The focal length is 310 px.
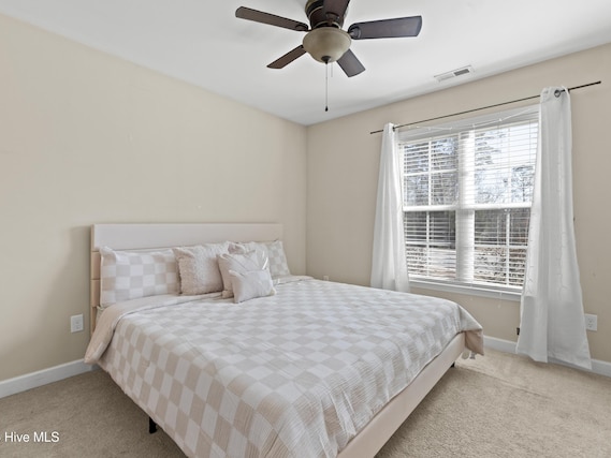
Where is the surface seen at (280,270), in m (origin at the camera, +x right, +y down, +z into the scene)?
(-0.28, 0.47, 3.43)

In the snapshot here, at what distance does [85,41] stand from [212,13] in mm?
1133

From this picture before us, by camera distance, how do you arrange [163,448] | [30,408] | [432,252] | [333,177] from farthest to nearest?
[333,177], [432,252], [30,408], [163,448]

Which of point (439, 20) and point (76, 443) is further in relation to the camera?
point (439, 20)

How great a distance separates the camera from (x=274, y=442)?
101 cm

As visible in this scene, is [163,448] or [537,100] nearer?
[163,448]

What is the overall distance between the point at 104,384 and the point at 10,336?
0.71m

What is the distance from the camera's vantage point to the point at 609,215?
2359mm

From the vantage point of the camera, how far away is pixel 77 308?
2411 millimetres

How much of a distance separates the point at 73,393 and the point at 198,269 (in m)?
1.15

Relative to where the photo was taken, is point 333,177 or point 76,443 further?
point 333,177

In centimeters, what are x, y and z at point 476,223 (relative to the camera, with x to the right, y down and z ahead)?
(166, -5, 298)

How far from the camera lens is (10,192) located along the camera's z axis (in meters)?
2.10

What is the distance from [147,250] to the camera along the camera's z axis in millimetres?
2668

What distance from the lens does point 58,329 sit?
7.63 feet

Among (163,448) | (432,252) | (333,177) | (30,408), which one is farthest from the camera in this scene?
(333,177)

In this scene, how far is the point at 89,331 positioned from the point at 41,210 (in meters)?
1.00

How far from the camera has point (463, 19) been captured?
2060 millimetres

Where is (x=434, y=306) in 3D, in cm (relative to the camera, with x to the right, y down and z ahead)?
(95, 57, 227)

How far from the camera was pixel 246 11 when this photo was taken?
1.63m

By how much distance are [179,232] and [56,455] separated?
1.76 m

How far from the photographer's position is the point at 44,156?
7.34ft

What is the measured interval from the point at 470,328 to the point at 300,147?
302 cm
